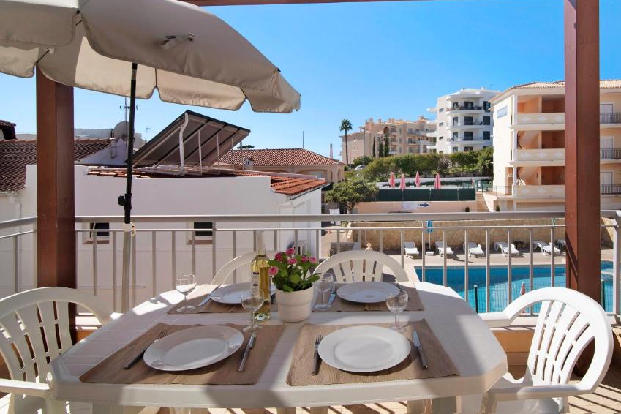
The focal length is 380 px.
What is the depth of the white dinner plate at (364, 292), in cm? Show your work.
Opposite edges: (336, 291), (399, 291)
Physical size parallel to the image plane ≈ 28.3 cm
Size in the image = 399 - 336 = 63 px
Distance = focal length × physical size / size in the image = 380 × 28.3 / 63 = 170.7 cm
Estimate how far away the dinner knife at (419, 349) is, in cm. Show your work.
Opposite edges: (413, 329), (424, 369)
Physical size parallel to the image plane ≈ 12.8 cm
Size in the image = √((424 - 413)² + (369 - 329)²) = 41 px
Distance = focal length × physical size / size in the image = 380 × 12.8 / 41 = 118.6 cm
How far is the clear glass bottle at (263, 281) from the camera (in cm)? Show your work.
Opposite edges: (258, 234), (264, 320)
Physical size parallel to the image plane ≈ 33.5 cm
Size in the image = √((264 - 258)² + (320 - 234)²) = 86 px
Distance = focal length × physical size / size in the image = 380 × 33.5 / 86 = 148.0 cm
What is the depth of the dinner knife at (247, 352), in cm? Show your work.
Opposite edges: (254, 332), (239, 371)
Physical size parallel to the image plane ≈ 13.2 cm
Size in the image = √((254 - 239)² + (371 - 332)²) = 42 px
Distance = focal length × physical size / size in the image = 380 × 13.2 / 42 = 119.4 cm
